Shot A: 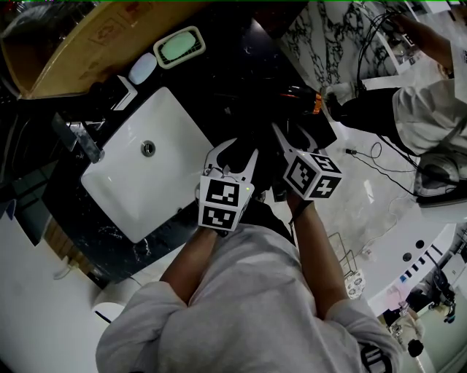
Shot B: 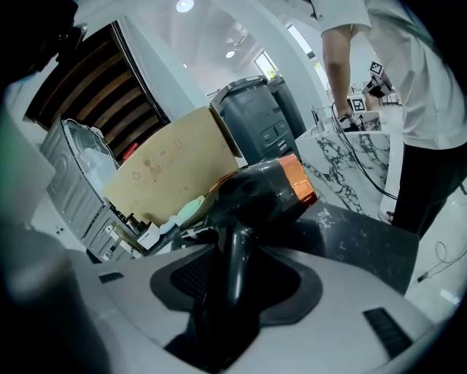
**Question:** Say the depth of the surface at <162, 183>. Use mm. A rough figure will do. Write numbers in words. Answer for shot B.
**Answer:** Three hundred forty-six millimetres

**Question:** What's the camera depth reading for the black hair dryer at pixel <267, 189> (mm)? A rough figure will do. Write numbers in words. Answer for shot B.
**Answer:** Ninety-six millimetres

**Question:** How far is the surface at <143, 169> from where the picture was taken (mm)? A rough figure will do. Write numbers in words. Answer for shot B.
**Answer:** Three hundred one millimetres

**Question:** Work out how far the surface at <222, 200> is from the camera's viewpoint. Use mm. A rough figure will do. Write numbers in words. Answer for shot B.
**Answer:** One hundred eleven millimetres

